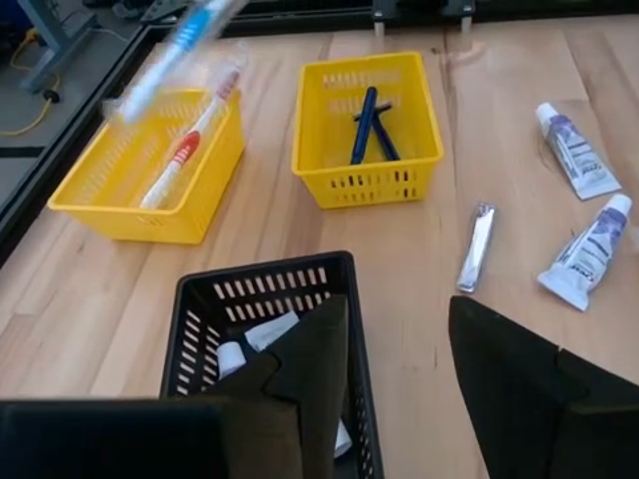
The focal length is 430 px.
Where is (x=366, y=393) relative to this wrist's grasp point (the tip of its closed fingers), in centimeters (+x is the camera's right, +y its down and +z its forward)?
(0.3, 5.8, 10.9)

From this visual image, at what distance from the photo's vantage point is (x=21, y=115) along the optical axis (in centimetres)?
222.7

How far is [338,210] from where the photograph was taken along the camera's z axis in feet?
1.209

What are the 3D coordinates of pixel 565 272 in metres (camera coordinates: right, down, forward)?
(0.169, 0.022, 0.281)

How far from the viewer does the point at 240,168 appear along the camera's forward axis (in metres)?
0.423

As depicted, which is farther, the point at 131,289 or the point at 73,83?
the point at 73,83

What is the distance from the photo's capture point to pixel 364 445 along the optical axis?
22.4cm

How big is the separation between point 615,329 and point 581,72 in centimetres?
30.0

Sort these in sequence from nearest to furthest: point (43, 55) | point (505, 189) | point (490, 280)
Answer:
point (490, 280) < point (505, 189) < point (43, 55)

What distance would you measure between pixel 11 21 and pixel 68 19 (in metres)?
0.283

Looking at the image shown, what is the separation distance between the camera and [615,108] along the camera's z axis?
1.274ft

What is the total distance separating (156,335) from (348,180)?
18.1 cm

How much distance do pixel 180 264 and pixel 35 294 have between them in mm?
118

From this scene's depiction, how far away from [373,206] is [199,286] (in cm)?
15.7

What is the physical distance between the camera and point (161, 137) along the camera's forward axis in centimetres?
45.1

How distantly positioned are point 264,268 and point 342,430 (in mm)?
108

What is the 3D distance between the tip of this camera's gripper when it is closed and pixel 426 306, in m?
0.200

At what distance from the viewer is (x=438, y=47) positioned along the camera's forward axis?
19.68 inches

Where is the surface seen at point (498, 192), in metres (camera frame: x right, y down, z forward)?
(0.151, -0.040, 0.350)

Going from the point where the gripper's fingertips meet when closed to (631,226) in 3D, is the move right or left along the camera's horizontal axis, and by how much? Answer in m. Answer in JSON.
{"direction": "right", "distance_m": 0.218}

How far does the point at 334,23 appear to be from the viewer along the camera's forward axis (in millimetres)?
552

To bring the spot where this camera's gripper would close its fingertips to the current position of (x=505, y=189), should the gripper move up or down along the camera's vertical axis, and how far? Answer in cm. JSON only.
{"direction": "up", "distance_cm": 6.2}

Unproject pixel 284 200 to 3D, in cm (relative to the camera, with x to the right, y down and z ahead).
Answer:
(-3.0, -3.5, 38.6)

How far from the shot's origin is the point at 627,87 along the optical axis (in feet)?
1.326

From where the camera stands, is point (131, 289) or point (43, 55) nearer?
point (131, 289)

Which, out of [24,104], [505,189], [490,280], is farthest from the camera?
[24,104]

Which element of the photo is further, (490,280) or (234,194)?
(234,194)
